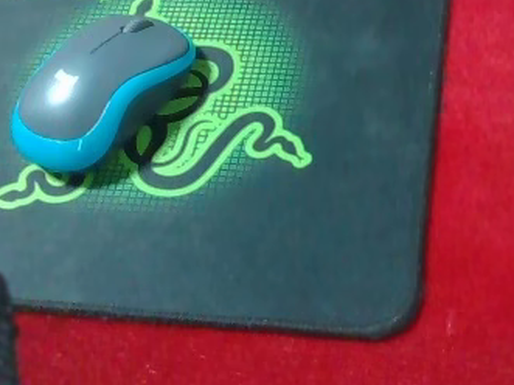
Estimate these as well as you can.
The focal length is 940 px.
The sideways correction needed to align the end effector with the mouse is 9.9 centimeters left.
